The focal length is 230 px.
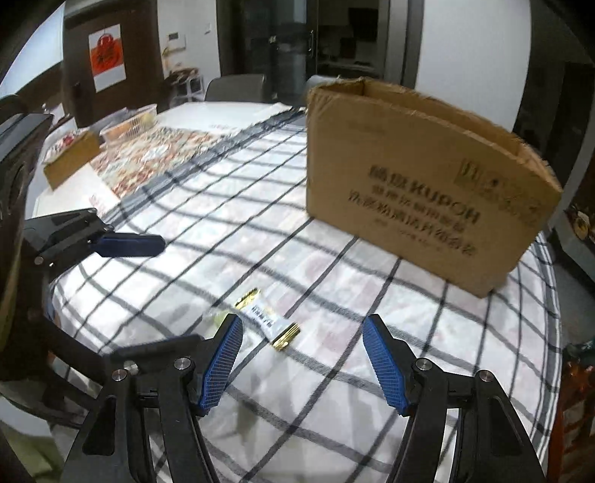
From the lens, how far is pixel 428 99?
0.719 ft

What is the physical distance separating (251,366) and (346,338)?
0.081 meters

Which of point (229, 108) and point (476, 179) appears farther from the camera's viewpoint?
point (229, 108)

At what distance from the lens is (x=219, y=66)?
153.7 centimetres

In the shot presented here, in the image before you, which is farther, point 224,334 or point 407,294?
point 407,294

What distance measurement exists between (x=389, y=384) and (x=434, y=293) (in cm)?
16.5

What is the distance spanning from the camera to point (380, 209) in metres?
0.211

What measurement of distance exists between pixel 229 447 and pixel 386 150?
0.261m

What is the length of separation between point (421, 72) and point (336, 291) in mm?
1336

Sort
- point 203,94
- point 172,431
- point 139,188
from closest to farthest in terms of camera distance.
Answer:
point 172,431
point 139,188
point 203,94

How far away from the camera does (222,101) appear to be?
2.782 ft

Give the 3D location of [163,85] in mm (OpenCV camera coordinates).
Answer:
(-1312, -1549, 1622)

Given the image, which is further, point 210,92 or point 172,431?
point 210,92

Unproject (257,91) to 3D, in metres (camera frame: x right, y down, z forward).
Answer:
(-0.152, -0.575, 0.748)

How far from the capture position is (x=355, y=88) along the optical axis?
24.2cm

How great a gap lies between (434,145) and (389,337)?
0.452ft

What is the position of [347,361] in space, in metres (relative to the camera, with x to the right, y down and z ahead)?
(0.040, 0.096, 0.165)

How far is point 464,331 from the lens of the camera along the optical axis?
0.172 m

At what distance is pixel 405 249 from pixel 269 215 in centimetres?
16.5

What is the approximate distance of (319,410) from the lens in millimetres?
138

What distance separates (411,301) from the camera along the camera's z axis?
20.0 cm

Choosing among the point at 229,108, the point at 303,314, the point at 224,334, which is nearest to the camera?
the point at 224,334

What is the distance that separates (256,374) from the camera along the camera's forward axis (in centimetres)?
15.8
